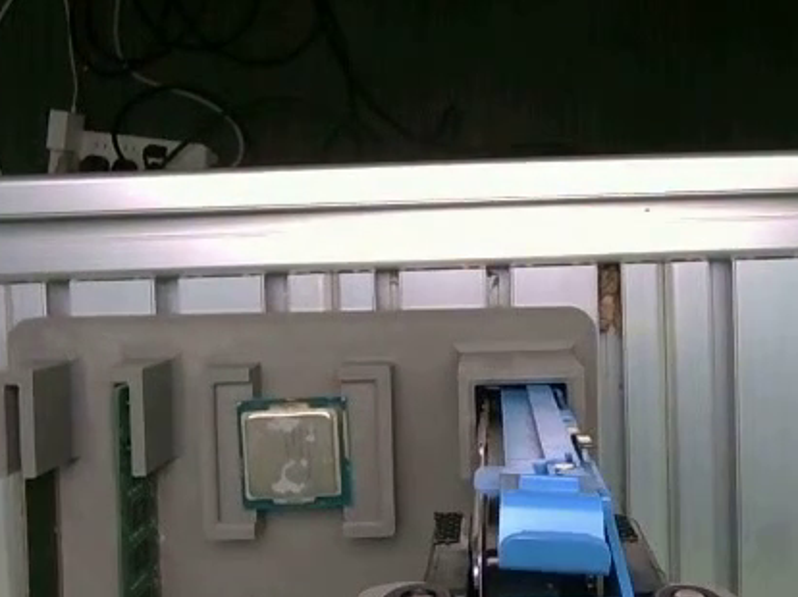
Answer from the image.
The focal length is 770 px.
Query: Does dragging the disk rightward take it away from the middle of the image?
Result: yes
Query: If the camera may only move in a straight line, which of the disk or the processor is the shorter trip to bump?
Result: the disk
Query: To hold on to the grey holder at (170, 347) for as long as possible while panning, which way should the camera go, left or right?
Result: left
Query: Were the wrist camera rolled upside down about its lens axis, would the processor show up to the left or right of the disk?
Result: right
Query: Is there more horizontal room between the grey holder at (170, 347) and the right edge of the photo than between it and the left edge?
Result: yes
Query: To bring the camera into contact with one of the disk or the processor, which needs less travel?
Result: the disk
